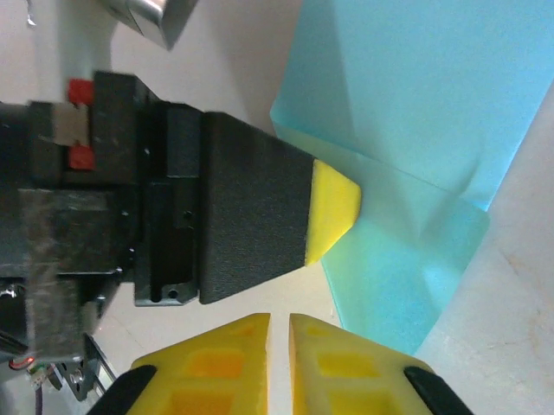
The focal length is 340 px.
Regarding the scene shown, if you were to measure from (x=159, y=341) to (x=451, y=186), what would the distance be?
0.223 m

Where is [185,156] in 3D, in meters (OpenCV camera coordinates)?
(-0.026, -0.015, 0.100)

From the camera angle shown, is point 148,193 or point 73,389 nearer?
point 148,193

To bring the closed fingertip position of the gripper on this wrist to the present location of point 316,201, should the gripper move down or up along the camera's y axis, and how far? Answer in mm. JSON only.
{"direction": "up", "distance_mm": 36}

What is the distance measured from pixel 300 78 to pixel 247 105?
0.110ft

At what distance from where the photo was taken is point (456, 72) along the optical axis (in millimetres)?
113

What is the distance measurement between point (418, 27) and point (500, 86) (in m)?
0.035

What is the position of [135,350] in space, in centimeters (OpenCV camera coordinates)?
(-11.4, 11.6, 27.4)

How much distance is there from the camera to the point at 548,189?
102mm

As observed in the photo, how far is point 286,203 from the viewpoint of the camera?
0.106 m

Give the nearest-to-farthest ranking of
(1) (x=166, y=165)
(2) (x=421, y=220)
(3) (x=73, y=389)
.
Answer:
1. (1) (x=166, y=165)
2. (2) (x=421, y=220)
3. (3) (x=73, y=389)

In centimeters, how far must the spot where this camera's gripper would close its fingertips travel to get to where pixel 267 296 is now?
8.5

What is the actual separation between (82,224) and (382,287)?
0.111 metres

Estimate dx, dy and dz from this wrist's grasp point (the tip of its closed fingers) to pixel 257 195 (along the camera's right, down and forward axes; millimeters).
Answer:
(-7, -37, 9)

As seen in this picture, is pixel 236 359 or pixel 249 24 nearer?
pixel 236 359

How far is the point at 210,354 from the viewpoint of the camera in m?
0.072

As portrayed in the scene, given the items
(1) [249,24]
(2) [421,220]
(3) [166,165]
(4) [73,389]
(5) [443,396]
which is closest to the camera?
(5) [443,396]

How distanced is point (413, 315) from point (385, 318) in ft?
0.038

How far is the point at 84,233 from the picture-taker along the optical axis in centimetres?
7.4

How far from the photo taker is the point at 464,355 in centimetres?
12.2

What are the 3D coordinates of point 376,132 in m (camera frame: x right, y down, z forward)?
(0.040, -0.029, 0.132)

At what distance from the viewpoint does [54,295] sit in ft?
0.243

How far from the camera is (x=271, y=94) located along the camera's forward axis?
161mm

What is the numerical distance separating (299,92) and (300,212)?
6.9cm

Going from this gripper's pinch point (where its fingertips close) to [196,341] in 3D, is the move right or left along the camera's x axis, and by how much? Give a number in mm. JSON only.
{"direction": "left", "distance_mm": 19}

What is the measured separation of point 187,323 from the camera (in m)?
0.224

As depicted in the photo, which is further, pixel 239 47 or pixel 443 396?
pixel 239 47
